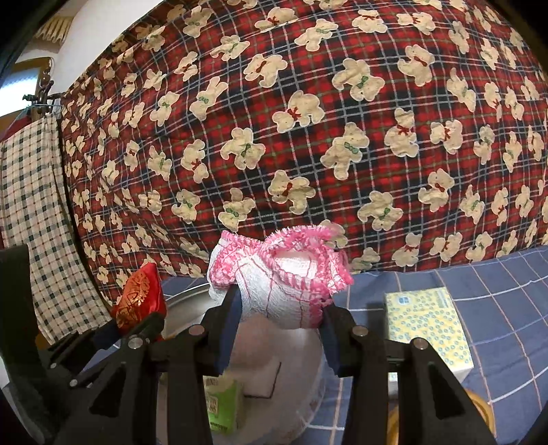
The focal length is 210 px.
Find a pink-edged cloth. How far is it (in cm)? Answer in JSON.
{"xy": [288, 275], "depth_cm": 10.1}
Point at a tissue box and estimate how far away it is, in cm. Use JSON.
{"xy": [427, 314], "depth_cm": 17.7}
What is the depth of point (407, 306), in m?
0.201
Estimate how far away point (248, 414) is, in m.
0.153
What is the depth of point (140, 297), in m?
0.155
